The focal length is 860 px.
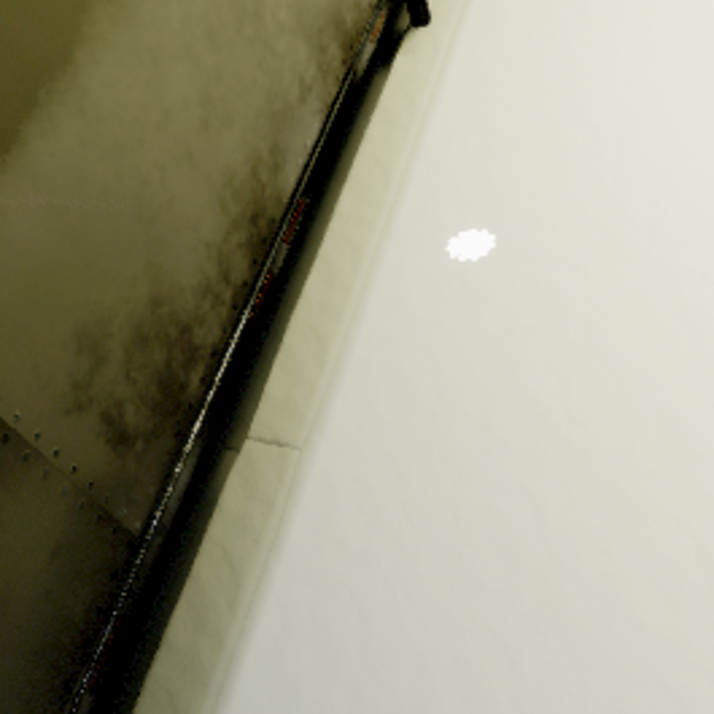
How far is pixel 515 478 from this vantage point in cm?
421

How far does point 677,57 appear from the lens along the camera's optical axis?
530 centimetres

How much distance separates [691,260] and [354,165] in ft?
6.78

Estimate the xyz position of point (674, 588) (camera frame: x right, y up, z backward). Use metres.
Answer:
(1.25, -0.88, -3.82)

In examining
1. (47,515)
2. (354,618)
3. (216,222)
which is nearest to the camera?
(47,515)

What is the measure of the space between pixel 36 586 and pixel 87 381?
645 millimetres

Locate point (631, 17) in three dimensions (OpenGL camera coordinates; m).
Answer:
(1.81, 2.25, -5.59)

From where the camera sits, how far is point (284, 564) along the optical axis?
14.0ft

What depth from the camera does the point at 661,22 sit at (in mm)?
5487

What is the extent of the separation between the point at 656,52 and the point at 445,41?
1384 millimetres

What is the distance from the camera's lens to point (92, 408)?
2.91 m

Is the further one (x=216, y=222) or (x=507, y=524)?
(x=507, y=524)

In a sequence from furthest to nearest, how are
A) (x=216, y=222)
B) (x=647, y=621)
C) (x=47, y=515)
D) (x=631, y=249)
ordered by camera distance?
(x=631, y=249), (x=647, y=621), (x=216, y=222), (x=47, y=515)

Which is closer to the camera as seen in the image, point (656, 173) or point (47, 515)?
point (47, 515)

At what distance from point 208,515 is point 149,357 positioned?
5.73 ft

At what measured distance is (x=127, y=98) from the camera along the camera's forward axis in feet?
9.16

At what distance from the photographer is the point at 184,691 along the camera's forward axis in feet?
13.3

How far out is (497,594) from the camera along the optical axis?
399 centimetres

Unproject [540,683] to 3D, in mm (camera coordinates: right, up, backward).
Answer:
(695, -1236, -3773)

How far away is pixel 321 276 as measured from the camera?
199 inches

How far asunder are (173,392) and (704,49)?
13.1ft

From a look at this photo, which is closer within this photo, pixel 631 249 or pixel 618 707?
pixel 618 707

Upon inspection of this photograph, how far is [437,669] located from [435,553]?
465 millimetres
